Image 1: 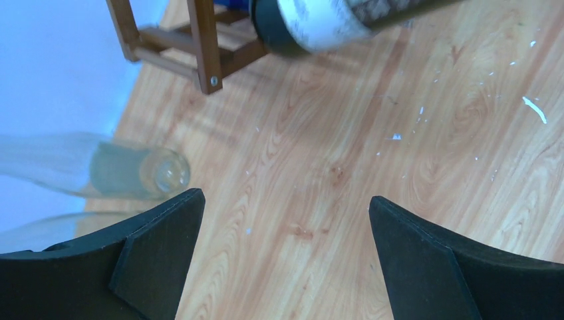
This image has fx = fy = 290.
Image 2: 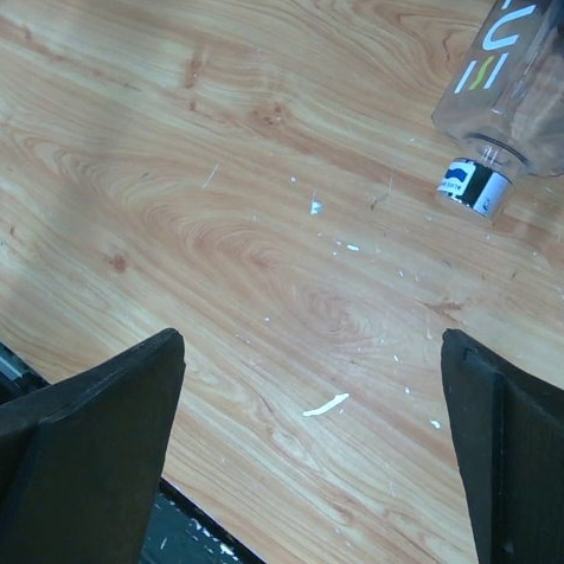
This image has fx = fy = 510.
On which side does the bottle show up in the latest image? right
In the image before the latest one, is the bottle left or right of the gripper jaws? left
